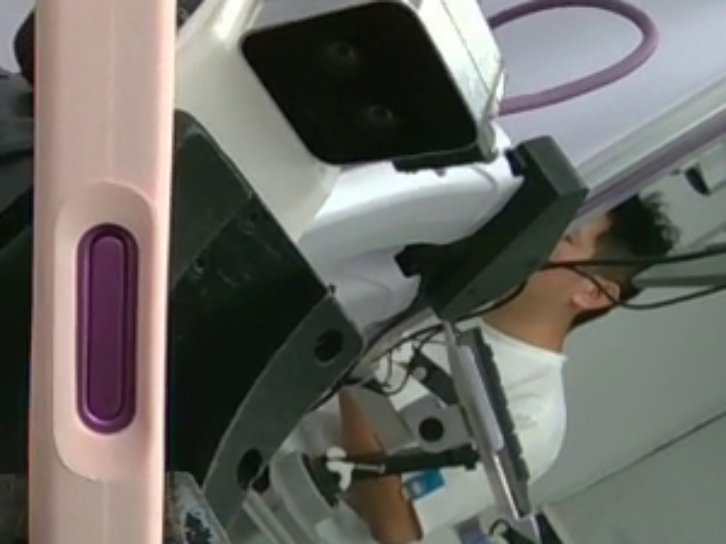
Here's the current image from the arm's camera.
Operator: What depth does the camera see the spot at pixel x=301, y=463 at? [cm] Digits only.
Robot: 154.2
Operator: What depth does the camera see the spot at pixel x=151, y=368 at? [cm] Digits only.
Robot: 9.0
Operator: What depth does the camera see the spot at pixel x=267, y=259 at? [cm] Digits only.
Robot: 22.4
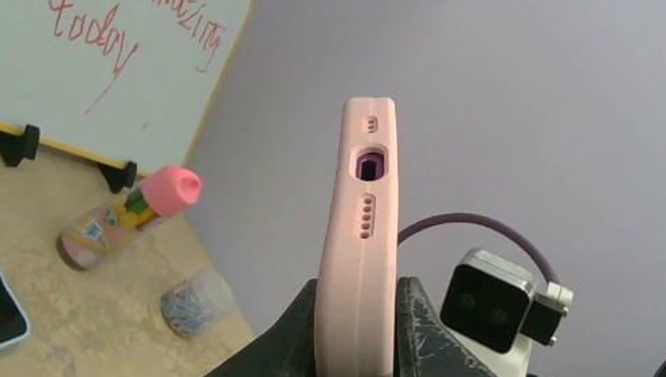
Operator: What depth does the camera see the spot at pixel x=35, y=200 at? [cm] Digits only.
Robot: 55.2
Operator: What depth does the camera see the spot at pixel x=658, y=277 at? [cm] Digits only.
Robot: 71.1
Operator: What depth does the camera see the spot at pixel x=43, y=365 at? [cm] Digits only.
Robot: 44.5
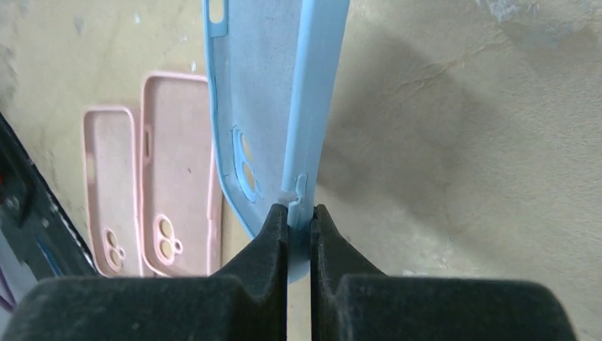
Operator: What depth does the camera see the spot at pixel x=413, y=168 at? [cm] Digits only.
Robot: 17.5
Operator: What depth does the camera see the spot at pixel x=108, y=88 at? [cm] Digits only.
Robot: 30.5
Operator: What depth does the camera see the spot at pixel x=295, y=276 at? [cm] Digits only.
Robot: 11.6
